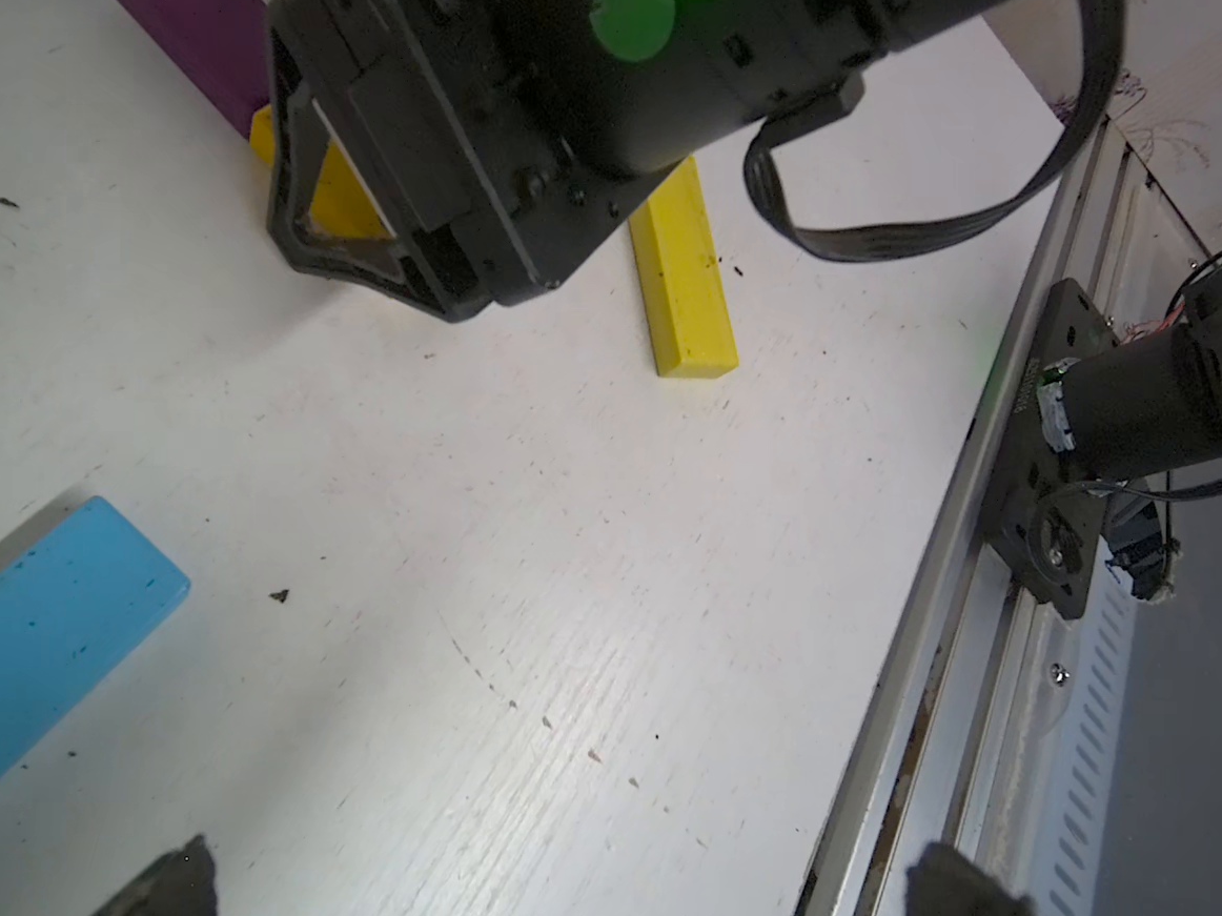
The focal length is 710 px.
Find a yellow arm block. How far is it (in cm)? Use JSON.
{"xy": [693, 344], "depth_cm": 25.8}
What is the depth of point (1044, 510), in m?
0.34
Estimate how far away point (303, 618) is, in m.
0.19
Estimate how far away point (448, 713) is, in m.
0.20
